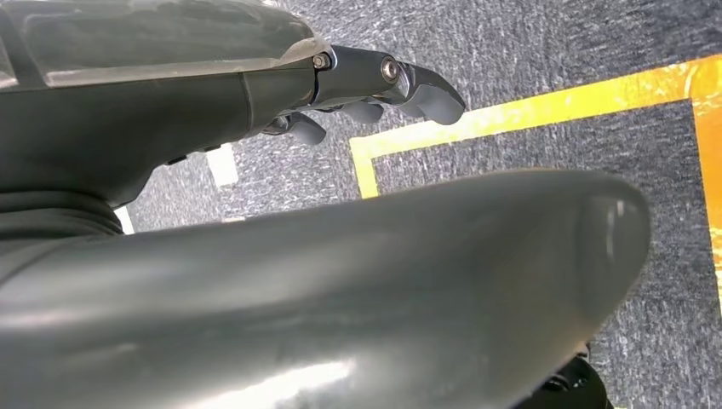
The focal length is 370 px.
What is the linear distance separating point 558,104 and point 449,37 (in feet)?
0.681

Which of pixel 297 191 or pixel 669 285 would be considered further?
pixel 297 191

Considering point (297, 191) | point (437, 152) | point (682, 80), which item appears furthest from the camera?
point (297, 191)

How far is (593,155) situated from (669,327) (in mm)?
282

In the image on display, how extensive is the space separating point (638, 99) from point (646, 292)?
285mm

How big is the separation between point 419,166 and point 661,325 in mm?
452

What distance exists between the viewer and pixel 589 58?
51.2 cm

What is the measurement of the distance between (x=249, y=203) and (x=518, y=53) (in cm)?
76.4

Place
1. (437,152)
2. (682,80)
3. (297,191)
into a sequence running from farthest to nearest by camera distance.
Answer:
(297,191) > (437,152) > (682,80)

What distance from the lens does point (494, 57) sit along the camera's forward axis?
1.899 feet

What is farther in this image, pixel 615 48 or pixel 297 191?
pixel 297 191

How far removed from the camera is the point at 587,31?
506 millimetres

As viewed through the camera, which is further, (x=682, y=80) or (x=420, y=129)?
(x=420, y=129)

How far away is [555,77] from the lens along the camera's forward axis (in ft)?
1.770

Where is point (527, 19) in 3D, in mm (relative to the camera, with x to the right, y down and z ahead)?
(244, -281, 541)

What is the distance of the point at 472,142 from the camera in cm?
62.9

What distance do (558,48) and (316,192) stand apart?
565 millimetres

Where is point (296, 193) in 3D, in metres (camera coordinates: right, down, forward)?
(-0.166, -0.035, 0.920)

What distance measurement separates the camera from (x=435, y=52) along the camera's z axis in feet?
2.054

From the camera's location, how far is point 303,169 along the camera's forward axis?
35.09 inches

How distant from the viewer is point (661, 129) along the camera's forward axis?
0.489 m

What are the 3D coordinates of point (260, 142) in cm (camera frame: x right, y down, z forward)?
(-27.0, -17.1, 96.0)

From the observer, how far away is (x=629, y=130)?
50.8 cm
